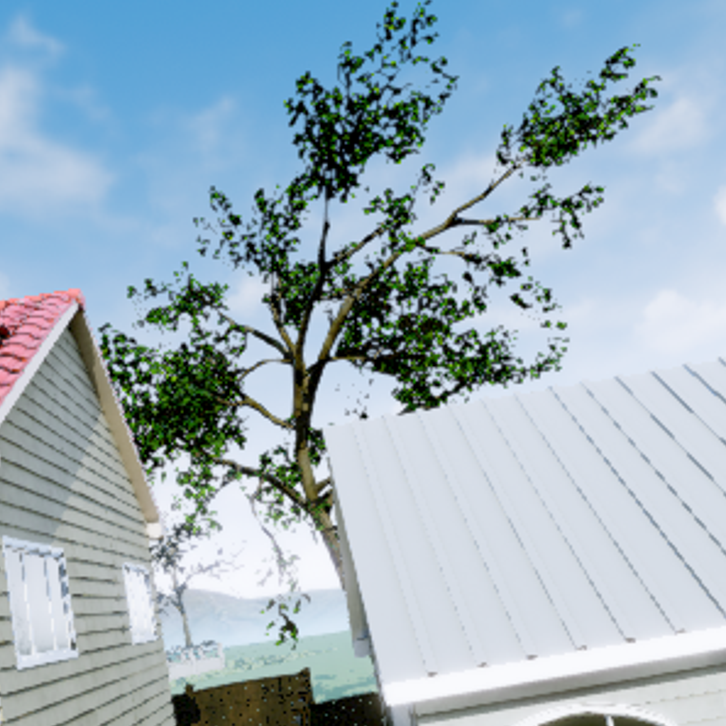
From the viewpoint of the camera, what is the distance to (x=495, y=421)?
10.9m

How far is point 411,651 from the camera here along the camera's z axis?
7283 millimetres

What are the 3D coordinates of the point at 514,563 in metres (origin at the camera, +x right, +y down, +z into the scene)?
(1.62, 2.20, 8.31)

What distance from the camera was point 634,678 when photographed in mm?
7535

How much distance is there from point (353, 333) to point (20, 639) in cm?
2054

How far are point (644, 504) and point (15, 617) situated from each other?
704 cm

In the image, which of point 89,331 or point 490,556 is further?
point 89,331

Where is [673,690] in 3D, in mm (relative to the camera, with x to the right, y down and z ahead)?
(3066, 3275, 7527)

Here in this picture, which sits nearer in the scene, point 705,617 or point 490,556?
point 705,617

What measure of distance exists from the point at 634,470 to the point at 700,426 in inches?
52.8

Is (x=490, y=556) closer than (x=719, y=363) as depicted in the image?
Yes

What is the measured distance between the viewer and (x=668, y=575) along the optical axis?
796 cm

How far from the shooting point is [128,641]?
11.8 m

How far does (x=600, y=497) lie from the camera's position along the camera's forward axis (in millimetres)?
9217

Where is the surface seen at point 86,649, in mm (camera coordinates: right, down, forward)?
(-3684, 3813, 9646)

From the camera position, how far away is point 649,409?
423 inches

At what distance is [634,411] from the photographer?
1082 cm

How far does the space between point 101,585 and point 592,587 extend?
7064mm

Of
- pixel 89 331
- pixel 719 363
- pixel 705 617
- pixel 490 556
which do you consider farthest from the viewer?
pixel 89 331

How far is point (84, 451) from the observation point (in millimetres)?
11694

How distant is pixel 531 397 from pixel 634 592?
4068 mm

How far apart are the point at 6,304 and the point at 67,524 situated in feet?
12.9

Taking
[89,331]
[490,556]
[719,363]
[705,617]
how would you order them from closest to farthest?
[705,617] < [490,556] < [719,363] < [89,331]
